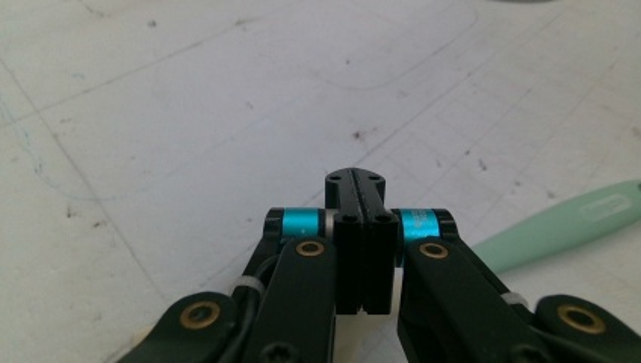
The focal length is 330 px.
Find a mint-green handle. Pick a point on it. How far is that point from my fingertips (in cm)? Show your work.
Where the fingertips would meet: pixel (348, 203), depth ≈ 11.4 cm
Mint-green handle: pixel (602, 210), depth ≈ 13.7 cm
Ahead = object depth - fingertip depth = 13.7 - 11.4 = 2.3 cm
Right of the fingertips ≈ 10.9 cm
Down from the fingertips ≈ 0.5 cm
Distance = √(ahead² + right² + down²) = √(2.3² + 10.9² + 0.5²) = 11.2 cm
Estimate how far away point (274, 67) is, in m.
0.188
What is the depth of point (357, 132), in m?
0.161
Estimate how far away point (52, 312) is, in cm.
10.8
